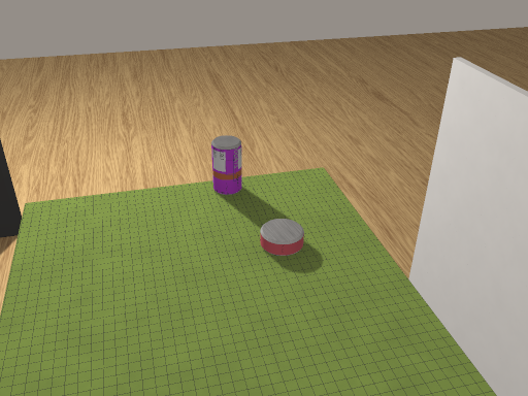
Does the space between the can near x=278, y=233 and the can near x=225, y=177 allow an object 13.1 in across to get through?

no

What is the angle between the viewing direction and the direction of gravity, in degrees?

58°

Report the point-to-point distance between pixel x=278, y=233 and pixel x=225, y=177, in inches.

8.9 in

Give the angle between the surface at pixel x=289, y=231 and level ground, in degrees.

0°

